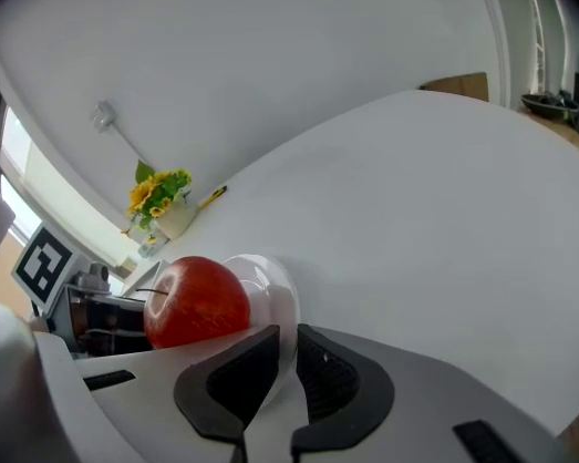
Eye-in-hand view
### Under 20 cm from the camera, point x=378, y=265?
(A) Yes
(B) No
A

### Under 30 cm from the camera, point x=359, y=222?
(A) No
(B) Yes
B

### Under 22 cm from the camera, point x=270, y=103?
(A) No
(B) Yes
A

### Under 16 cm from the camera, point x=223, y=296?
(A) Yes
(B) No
A

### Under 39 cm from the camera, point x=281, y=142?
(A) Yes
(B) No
B

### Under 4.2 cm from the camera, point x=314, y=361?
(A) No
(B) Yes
A

